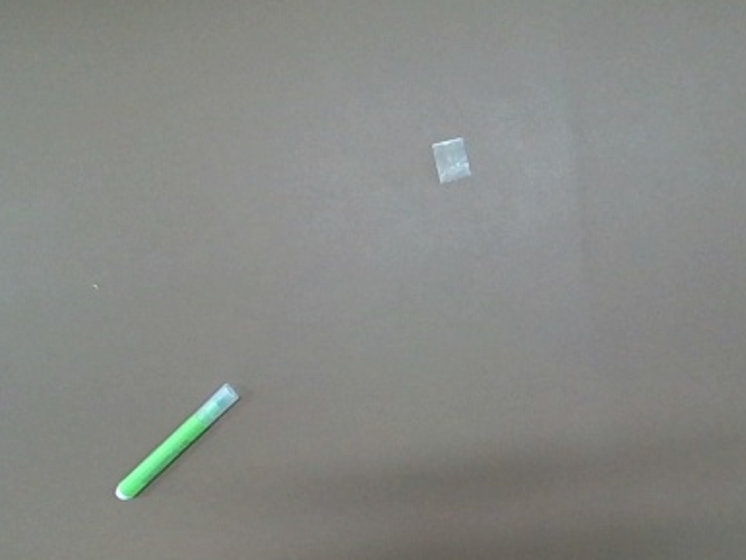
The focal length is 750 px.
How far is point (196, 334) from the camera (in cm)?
60.6
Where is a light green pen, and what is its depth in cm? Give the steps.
Position in the image: (183, 438)
Edge pixels: (120, 497), (234, 389)
Apparent span = √((234 − 120)² + (497 − 389)²) = 157 px
Real span ≈ 13.2 cm
Depth = focal length × real span / apparent span = 750 × 13.2 / 157 = 63.1 cm
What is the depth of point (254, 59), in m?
0.58
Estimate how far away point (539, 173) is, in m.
0.57
